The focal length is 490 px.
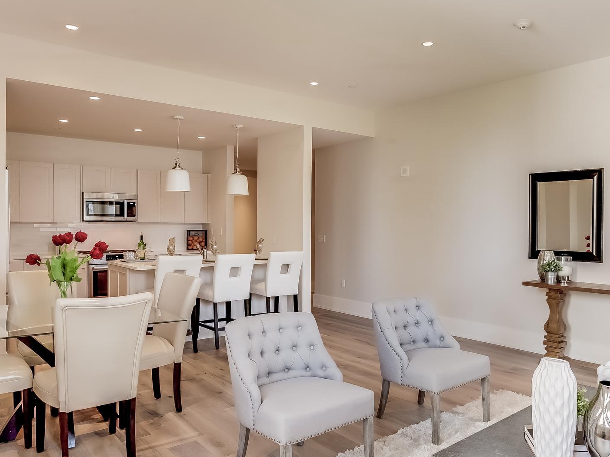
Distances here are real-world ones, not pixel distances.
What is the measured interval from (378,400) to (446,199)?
2936 mm

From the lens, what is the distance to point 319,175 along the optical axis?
7810mm

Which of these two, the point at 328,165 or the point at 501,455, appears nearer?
the point at 501,455

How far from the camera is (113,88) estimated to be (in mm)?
4791

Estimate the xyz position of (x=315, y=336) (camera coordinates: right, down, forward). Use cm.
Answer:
(7, 63, 285)

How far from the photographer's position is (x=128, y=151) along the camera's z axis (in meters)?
8.04

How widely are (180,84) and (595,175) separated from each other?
13.8ft

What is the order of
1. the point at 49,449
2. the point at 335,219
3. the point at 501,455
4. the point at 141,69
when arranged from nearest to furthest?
the point at 501,455 < the point at 49,449 < the point at 141,69 < the point at 335,219

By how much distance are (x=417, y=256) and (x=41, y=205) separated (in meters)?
5.16

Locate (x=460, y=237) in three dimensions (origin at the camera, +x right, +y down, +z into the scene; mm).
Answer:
(1832, 105, 5640)

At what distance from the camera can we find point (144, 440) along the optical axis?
3050mm

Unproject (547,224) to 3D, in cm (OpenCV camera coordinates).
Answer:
(246, -4, 481)

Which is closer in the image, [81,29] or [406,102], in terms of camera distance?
[81,29]

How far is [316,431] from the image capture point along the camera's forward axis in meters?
2.31

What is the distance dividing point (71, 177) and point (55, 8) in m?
3.97

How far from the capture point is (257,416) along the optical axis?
92.6 inches

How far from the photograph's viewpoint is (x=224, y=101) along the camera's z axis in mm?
5508

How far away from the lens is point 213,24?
3940 mm

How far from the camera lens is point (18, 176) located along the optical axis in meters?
6.84

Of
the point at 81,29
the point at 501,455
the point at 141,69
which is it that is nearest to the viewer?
the point at 501,455

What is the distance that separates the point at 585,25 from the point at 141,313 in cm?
382

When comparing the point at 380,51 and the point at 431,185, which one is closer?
the point at 380,51

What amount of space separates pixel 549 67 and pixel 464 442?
4.10 m
